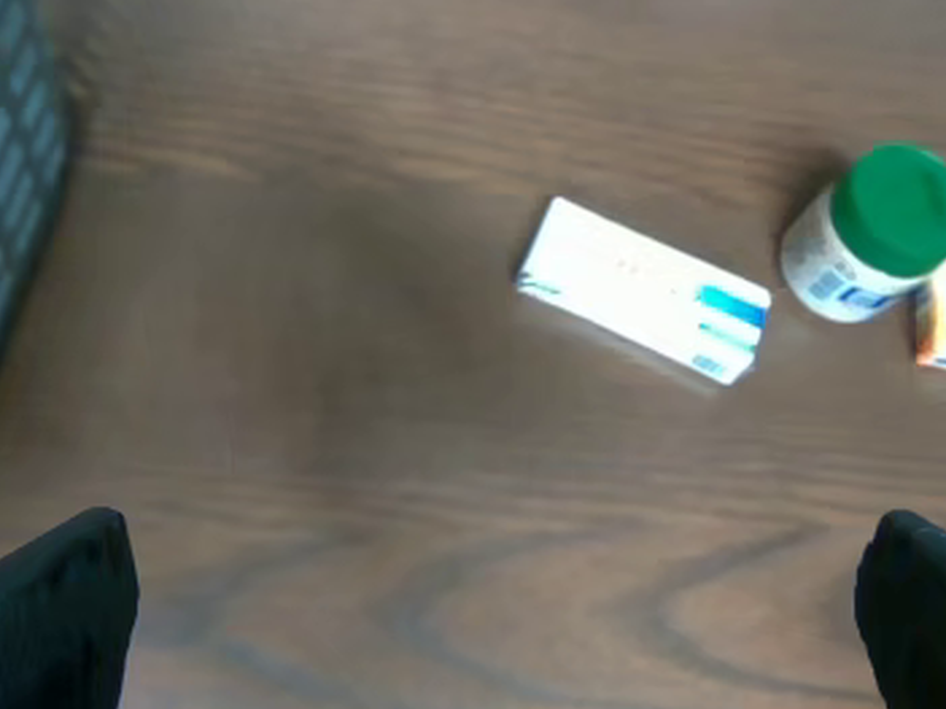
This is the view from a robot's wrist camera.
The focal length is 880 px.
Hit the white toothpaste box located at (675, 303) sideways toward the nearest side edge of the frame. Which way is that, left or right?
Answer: right
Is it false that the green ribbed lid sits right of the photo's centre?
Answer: no
